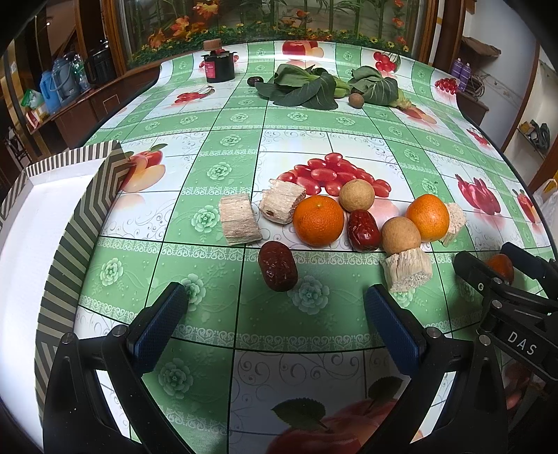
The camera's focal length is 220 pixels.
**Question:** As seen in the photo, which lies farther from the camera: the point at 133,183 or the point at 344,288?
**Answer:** point at 133,183

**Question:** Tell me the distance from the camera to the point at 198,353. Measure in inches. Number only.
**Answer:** 3.6

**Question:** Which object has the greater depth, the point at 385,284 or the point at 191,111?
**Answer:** point at 191,111

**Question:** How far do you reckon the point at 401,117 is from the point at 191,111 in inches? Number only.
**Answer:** 12.1

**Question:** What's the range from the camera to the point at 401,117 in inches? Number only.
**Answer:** 10.1

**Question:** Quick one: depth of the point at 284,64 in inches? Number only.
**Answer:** 9.7

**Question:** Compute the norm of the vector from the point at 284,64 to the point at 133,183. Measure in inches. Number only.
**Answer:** 10.1

